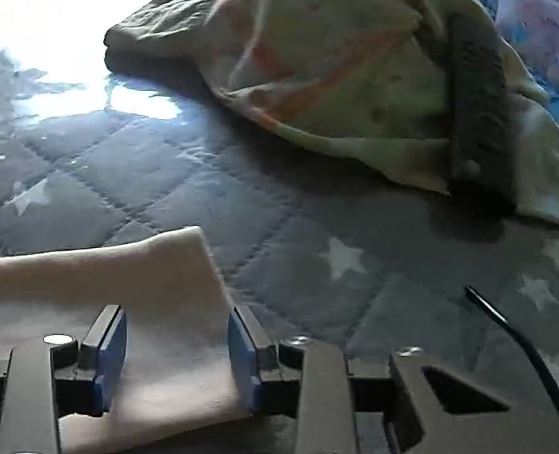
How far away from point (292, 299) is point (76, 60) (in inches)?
9.22

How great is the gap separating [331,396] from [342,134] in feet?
0.693

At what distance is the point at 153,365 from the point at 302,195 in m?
0.127

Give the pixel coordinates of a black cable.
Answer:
(544, 375)

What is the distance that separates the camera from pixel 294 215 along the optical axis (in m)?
0.240

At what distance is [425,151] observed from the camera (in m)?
0.275

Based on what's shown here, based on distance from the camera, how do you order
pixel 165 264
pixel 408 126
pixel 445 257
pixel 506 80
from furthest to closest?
1. pixel 506 80
2. pixel 408 126
3. pixel 445 257
4. pixel 165 264

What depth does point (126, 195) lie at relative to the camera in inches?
9.12

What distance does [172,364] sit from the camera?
0.152 m

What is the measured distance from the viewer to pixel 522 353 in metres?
0.203

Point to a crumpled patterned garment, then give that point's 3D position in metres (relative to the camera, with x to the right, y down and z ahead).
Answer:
(356, 48), at (0.047, -0.102, 0.284)

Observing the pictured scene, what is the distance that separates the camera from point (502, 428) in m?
0.066

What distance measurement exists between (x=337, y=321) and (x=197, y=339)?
0.064 m

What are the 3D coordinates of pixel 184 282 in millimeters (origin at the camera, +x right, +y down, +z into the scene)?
(-31, 19, 168)

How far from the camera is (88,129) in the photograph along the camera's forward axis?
0.265m

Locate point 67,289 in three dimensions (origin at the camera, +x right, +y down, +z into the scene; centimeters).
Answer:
(-7.0, 2.1, 15.9)

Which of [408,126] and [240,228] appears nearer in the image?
[240,228]

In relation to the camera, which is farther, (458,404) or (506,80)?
(506,80)

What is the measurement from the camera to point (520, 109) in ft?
1.020
